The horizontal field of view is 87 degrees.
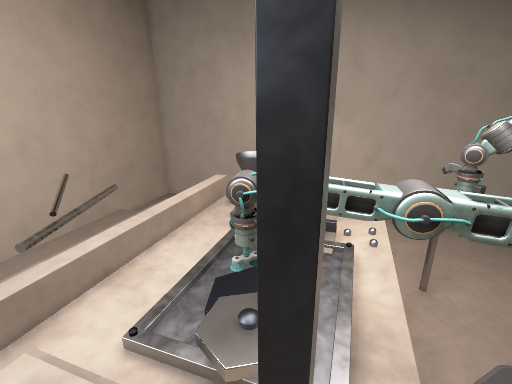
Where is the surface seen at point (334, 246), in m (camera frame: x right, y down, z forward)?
(0.318, 0.221, 1.098)

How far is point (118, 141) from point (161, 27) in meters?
1.37

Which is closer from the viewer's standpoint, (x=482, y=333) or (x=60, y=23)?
(x=482, y=333)

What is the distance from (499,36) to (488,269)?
5.840 feet

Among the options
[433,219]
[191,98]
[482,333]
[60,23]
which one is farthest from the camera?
[191,98]

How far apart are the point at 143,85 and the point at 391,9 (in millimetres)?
2549

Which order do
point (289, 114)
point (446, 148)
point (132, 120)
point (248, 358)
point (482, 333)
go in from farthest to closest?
point (132, 120)
point (446, 148)
point (482, 333)
point (248, 358)
point (289, 114)

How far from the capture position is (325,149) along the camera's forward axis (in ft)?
0.72

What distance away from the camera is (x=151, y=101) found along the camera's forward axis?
3196 millimetres

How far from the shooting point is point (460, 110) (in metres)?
2.32

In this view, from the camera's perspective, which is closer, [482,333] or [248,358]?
[248,358]

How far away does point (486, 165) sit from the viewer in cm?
237.4

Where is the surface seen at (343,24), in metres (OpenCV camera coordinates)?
(0.782, -1.497, 2.424)

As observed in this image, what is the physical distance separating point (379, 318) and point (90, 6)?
3133mm

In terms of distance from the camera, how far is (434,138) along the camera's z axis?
2.45 metres

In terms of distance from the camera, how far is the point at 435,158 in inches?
98.02

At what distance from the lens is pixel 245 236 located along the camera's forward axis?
1.933 feet

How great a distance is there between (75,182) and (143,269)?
1.86 metres

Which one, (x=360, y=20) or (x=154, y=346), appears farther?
(x=360, y=20)

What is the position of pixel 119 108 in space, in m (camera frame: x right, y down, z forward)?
(-1.398, -0.855, 2.778)

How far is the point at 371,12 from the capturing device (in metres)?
2.33

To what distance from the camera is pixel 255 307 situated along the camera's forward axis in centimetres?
72.0

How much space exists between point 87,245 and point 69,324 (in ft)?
0.85
